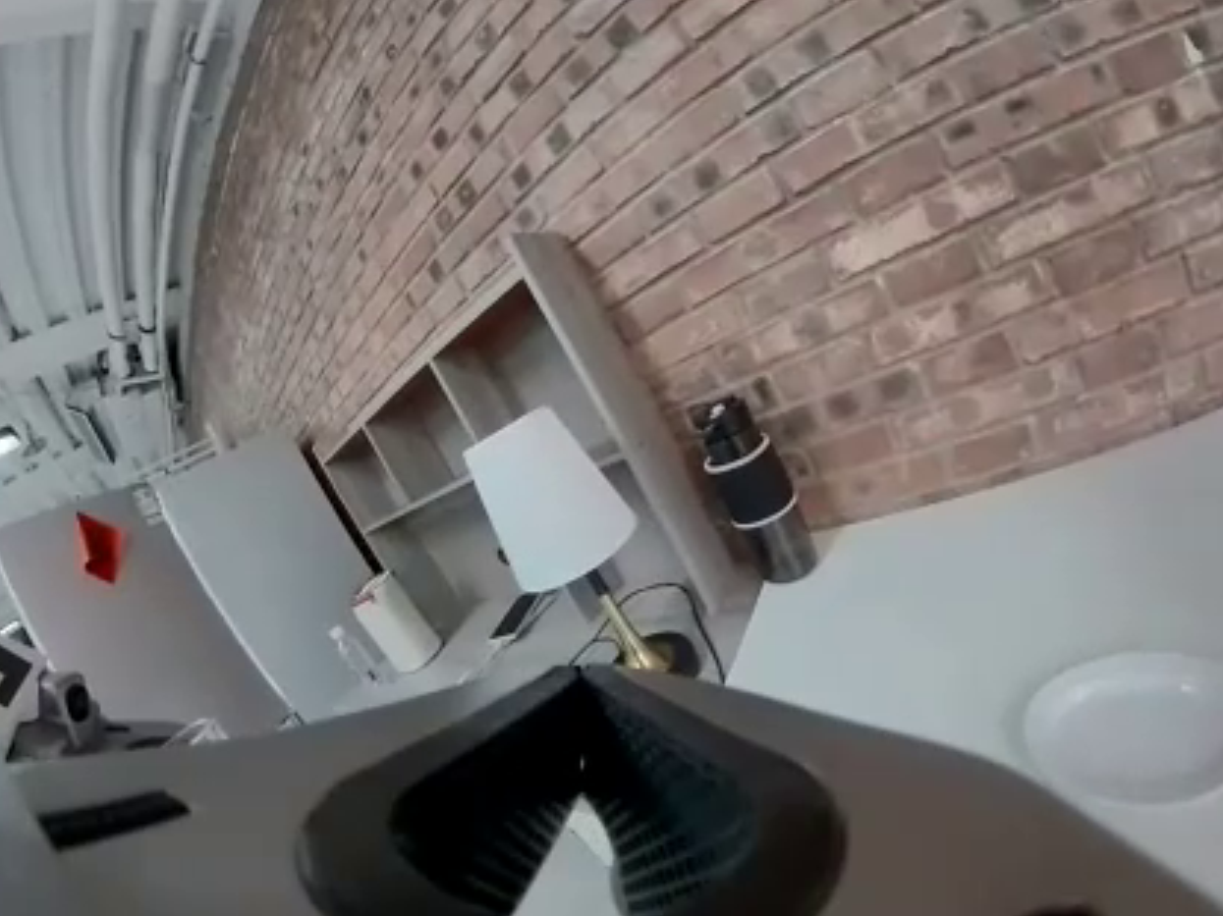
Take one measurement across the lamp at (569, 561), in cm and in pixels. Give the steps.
True span ~ 13.6 cm
Opposite edges: (519, 585), (631, 534)
Apparent span = sqrt((631 - 519)**2 + (585 - 534)**2) = 123 px
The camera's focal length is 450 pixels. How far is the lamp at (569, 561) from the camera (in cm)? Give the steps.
Depth = focal length * true span / apparent span = 450 * 13.6 / 123 = 49.8 cm
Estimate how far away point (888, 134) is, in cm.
37.6
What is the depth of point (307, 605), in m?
1.281
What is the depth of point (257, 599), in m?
1.178
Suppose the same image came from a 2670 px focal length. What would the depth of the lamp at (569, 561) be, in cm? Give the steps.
Depth = focal length * true span / apparent span = 2670 * 13.6 / 123 = 295.2 cm
